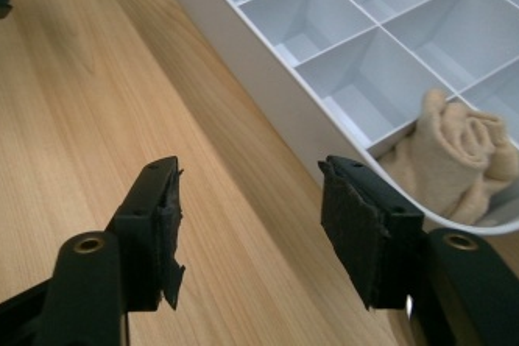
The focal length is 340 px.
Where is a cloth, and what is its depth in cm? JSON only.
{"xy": [455, 158], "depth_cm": 15.1}
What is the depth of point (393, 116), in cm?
22.9
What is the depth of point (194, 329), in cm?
18.9
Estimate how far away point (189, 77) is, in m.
0.27
